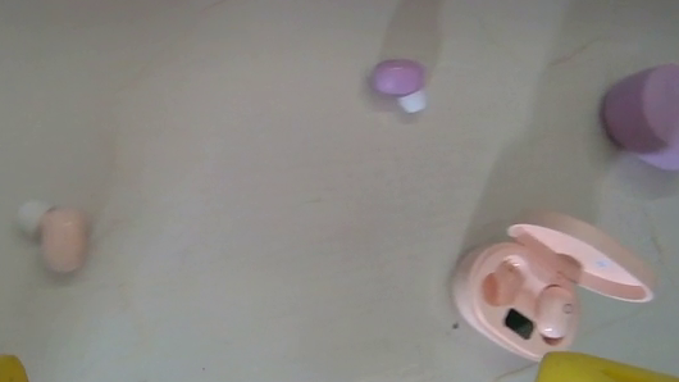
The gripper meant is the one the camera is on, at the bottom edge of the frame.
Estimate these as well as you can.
Checking alignment with the pale pink-white earbud seen at (62, 228): does the arm go left or right?
Answer: left
The small pink oval charging case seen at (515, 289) — left of the gripper or not?
Answer: no
Is the small pink oval charging case beyond where the jaws end up after a 220 millimeters advance along their pointing direction?
Answer: no
